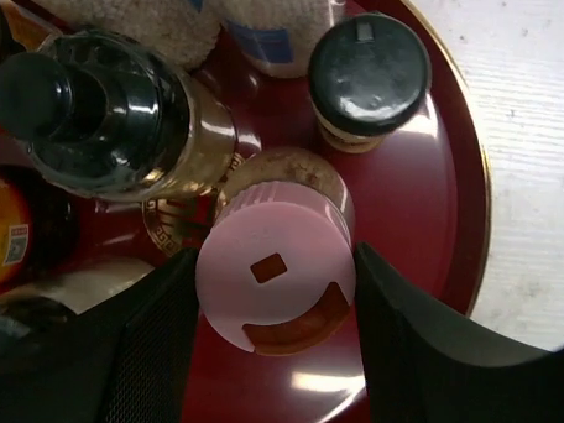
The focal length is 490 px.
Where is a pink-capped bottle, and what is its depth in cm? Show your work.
Position in the image: (273, 272)
Opposite edges: (200, 252), (351, 252)
Apparent size = 351 − 200 = 151 px
Actual size ≈ 4.2 cm
Depth = focal length × actual size ÷ apparent size = 490 × 4.2 ÷ 151 = 13.6 cm
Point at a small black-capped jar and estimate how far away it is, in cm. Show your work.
Position in the image: (369, 74)
Opposite edges: (315, 115), (419, 39)
Apparent size = √((419 − 315)² + (115 − 39)²) = 129 px
Actual size ≈ 4.2 cm
Depth = focal length × actual size ÷ apparent size = 490 × 4.2 ÷ 129 = 16.0 cm
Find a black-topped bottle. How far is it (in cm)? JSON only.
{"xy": [83, 109], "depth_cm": 14.1}
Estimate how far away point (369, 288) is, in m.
0.111
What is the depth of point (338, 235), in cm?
13.7
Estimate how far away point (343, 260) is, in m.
0.138
